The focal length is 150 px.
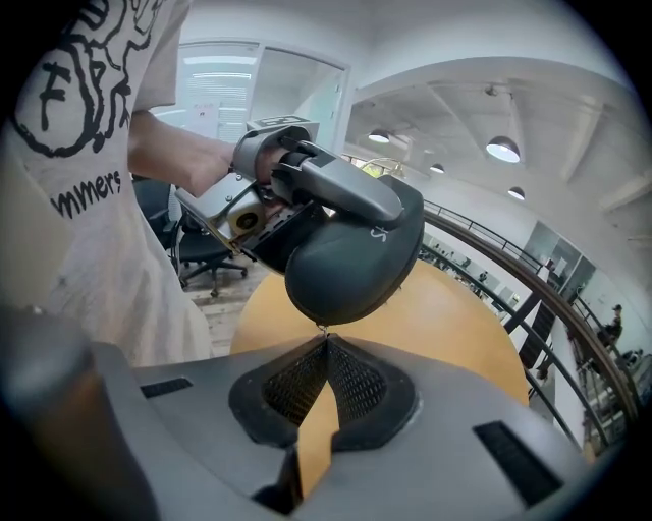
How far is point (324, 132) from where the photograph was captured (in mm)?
1560

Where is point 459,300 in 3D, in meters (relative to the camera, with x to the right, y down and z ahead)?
(0.572, 0.172, 0.535)

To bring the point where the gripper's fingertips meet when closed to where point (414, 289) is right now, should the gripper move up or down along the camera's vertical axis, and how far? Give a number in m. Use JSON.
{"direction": "down", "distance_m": 0.059}

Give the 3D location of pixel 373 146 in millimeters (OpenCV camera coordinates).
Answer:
(1300, -3254, 3675)

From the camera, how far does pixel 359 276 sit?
104 mm

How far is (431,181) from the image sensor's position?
4385 mm

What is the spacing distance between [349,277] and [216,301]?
146.2 cm

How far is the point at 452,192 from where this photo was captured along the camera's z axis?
13.094 feet

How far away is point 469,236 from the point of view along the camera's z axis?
71.3 cm

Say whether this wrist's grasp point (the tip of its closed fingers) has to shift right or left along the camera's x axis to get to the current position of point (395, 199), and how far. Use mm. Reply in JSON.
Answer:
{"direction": "right", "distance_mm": 60}

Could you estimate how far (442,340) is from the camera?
360 millimetres

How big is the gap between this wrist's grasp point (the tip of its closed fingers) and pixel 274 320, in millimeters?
290

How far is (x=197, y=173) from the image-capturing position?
0.395ft

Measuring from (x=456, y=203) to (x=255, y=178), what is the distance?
6117mm

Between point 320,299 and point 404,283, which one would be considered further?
point 404,283

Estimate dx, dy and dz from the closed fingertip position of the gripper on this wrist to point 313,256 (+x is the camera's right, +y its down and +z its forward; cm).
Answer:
(-0.3, -5.6, 0.1)

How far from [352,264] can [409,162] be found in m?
5.47

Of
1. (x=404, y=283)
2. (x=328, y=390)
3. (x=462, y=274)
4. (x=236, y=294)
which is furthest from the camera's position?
(x=236, y=294)

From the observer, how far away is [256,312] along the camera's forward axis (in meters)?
0.36

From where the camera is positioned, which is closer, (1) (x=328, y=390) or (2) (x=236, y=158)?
(2) (x=236, y=158)

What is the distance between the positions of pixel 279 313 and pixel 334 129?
191.7 centimetres

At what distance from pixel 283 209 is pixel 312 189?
4.5 cm

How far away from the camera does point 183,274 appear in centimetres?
124.3

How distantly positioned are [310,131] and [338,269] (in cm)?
14.6

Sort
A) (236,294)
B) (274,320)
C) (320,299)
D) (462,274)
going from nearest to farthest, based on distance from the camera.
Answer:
(320,299), (274,320), (462,274), (236,294)

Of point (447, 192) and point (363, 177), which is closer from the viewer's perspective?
point (363, 177)

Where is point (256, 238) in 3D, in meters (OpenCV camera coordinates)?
(-0.070, -0.022, 0.144)
